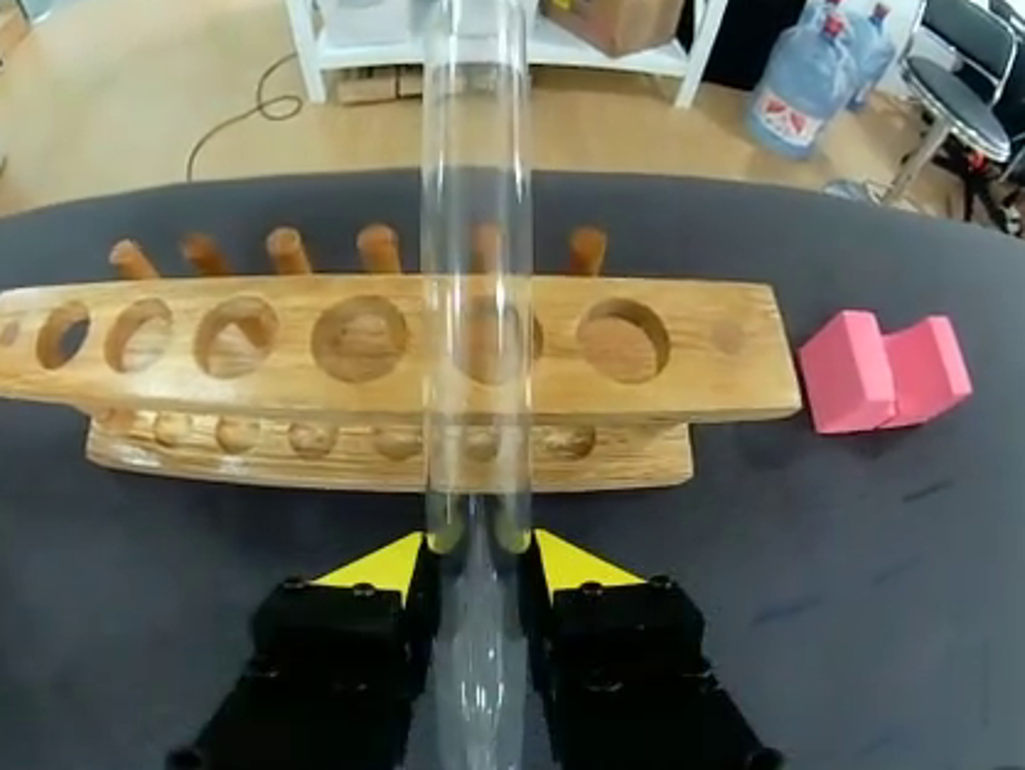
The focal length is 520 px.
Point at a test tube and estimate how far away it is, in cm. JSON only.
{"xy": [480, 323], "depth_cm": 9.5}
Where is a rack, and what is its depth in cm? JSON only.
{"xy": [320, 57], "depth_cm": 125.0}
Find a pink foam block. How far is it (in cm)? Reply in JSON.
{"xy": [922, 353], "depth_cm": 18.0}
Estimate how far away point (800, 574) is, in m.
0.170
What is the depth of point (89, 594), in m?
0.148
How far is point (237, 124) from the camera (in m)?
1.361
